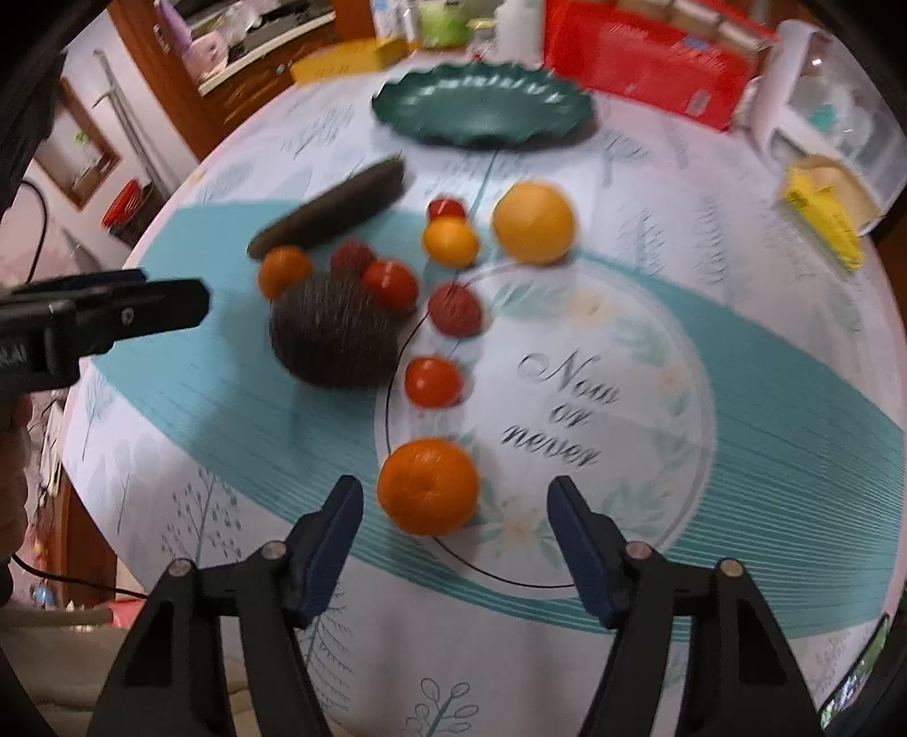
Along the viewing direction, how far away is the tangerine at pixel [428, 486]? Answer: 13.9 centimeters.
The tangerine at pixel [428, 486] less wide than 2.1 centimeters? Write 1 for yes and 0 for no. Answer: 0
